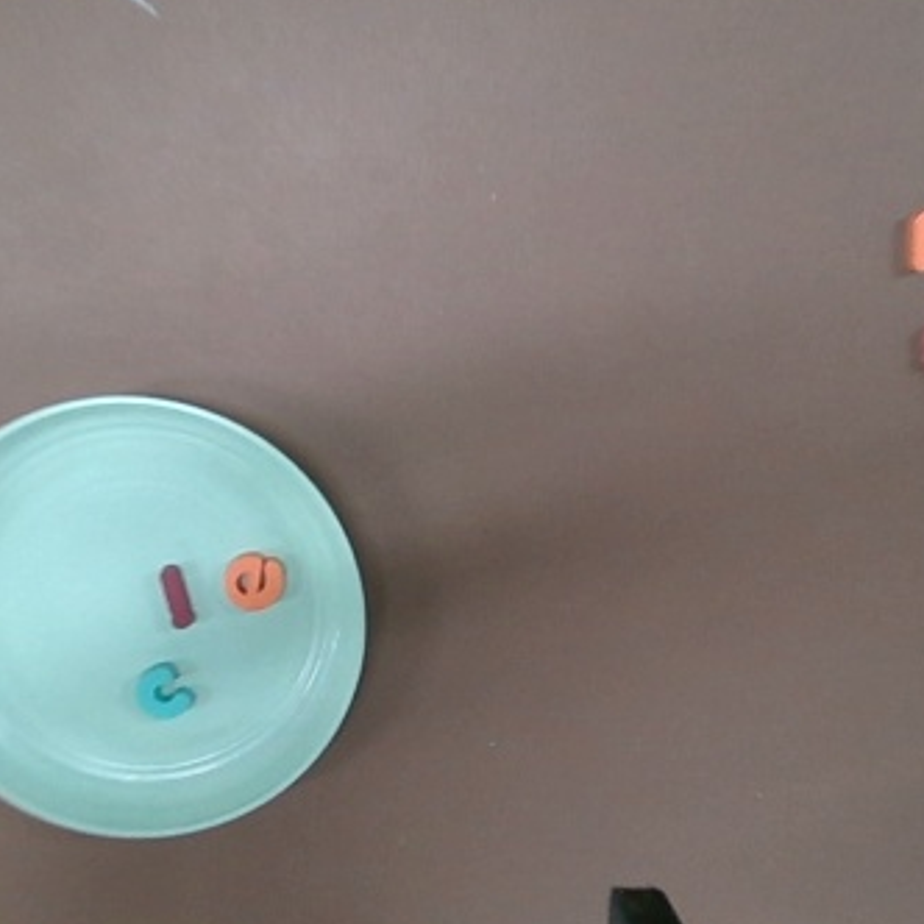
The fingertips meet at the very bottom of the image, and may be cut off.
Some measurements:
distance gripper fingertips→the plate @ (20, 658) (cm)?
~33.9 centimeters
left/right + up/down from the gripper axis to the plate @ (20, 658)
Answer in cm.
14.0 centimeters left, 3.2 centimeters down
